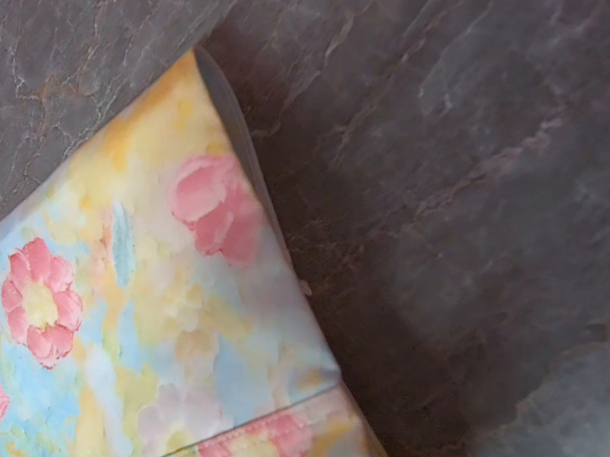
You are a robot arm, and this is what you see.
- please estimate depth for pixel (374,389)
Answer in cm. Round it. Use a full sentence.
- Pixel (374,389) lies at roughly 14 centimetres from the camera.
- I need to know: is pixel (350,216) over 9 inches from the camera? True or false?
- false
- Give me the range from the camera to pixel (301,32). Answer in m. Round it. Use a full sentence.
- Relative to the camera, pixel (301,32) sits at a depth of 0.15 metres.
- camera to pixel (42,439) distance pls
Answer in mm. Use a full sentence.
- In camera coordinates, pixel (42,439) has a depth of 168 millimetres.
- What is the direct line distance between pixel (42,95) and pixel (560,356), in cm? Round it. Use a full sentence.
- A straight line from pixel (42,95) to pixel (560,356) would be 23 centimetres long.
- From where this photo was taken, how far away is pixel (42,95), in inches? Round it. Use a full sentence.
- The z-distance from the camera to pixel (42,95) is 8 inches.
